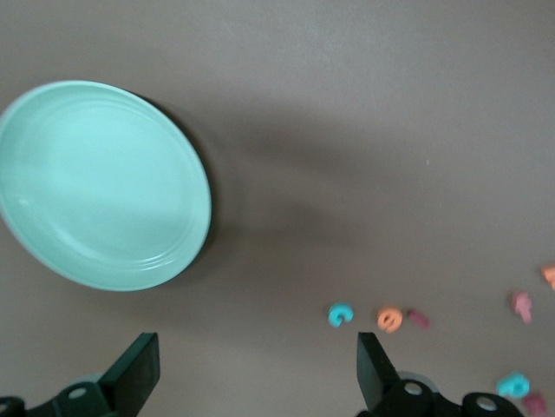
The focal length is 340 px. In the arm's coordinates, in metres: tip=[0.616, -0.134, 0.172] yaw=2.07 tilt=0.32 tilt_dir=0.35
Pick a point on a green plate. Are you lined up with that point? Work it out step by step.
Green plate: at (101, 182)
Spot straight below the gripper: (277, 206)
Gap right in the image ≈ -0.167 m
Gap up in the image ≈ 0.025 m
Image right, in the arm's axes = (cos(yaw), sin(yaw)) = (cos(2.07), sin(2.07)) = (-0.479, 0.878)
Image up, in the arm's axes = (-sin(yaw), cos(yaw)) = (-0.878, -0.479)
Move = gap right × image right + gap up × image up = -0.167 × (-0.479, 0.878) + 0.025 × (-0.878, -0.479) = (0.058, -0.159) m
New position = tip + move = (0.616, -0.134) + (0.058, -0.159) = (0.674, -0.293) m
Distance to move = √(0.058² + (-0.159)²) = 0.169 m
Lined up (within 0.02 m)? 0.169 ≥ 0.02, so no
